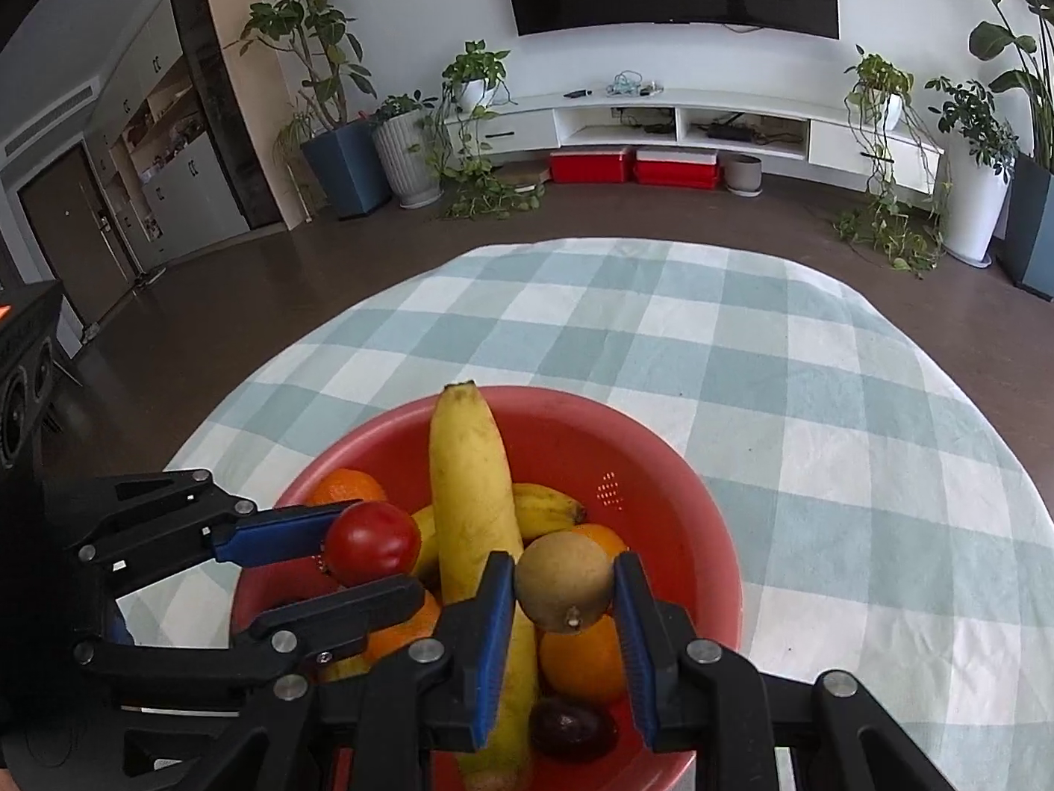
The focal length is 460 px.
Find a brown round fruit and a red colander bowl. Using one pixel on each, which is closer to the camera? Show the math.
Brown round fruit: at (561, 573), depth ≈ 10.5 cm
Red colander bowl: at (566, 441), depth ≈ 19.5 cm
Compare the depths: 10.5 < 19.5
Closer to the camera: brown round fruit
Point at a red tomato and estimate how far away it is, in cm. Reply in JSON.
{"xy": [371, 543], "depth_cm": 13.0}
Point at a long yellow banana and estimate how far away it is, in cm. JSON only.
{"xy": [466, 455], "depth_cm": 16.9}
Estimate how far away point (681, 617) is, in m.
0.090
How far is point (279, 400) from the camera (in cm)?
32.1
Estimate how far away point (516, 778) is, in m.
0.115
